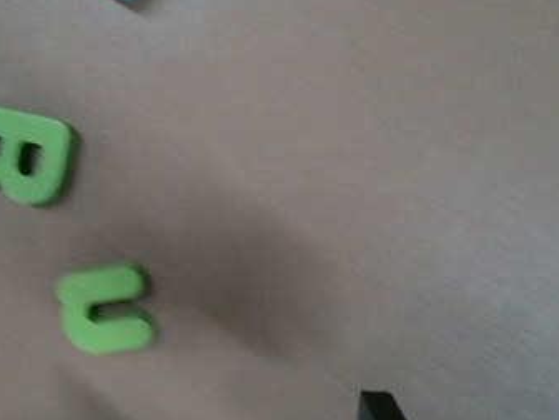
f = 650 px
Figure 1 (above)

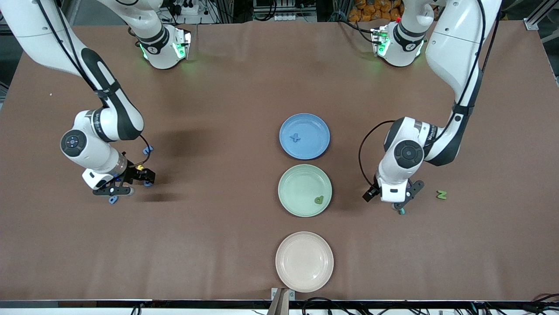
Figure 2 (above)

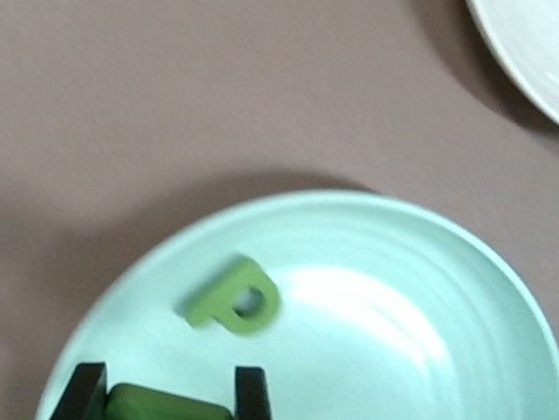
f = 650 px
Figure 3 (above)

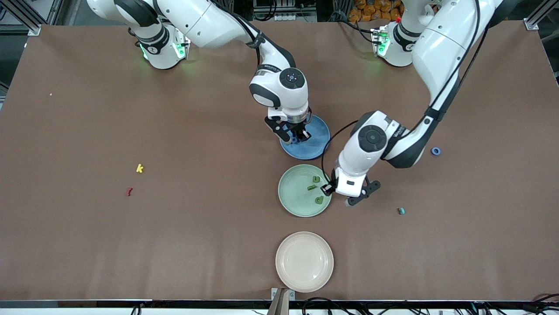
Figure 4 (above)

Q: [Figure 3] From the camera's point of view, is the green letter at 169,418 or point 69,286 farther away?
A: Point 69,286
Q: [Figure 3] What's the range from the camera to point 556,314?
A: 28.8 centimetres
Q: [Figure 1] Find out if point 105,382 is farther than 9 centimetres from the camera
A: Yep
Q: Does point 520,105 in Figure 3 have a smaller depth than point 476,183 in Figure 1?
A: Nope
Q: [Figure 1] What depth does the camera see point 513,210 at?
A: 18.9 centimetres
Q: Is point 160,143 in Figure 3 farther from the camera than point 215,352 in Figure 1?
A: Yep
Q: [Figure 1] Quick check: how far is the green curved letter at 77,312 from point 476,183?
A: 11.8 centimetres
